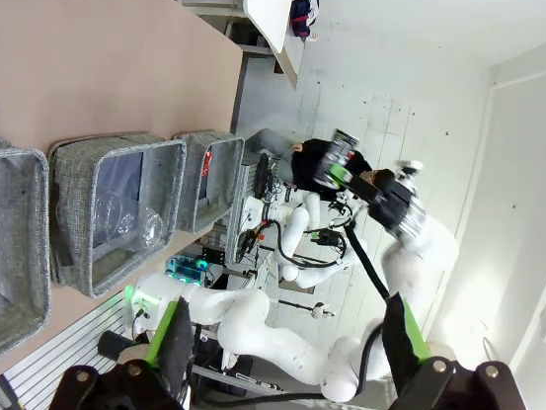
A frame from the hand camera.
Operator: Seen from the camera, which is farther off, the surface at (x=448, y=370) or the surface at (x=237, y=239)?
Robot: The surface at (x=237, y=239) is the farther one.
Operator: Guess how far the surface at (x=144, y=186) is from the lens.
Robot: The camera is 0.68 metres from the surface at (x=144, y=186).
Operator: How much farther than the surface at (x=523, y=266) is the surface at (x=416, y=132) from the camera?
Robot: It's 1.20 metres farther away.
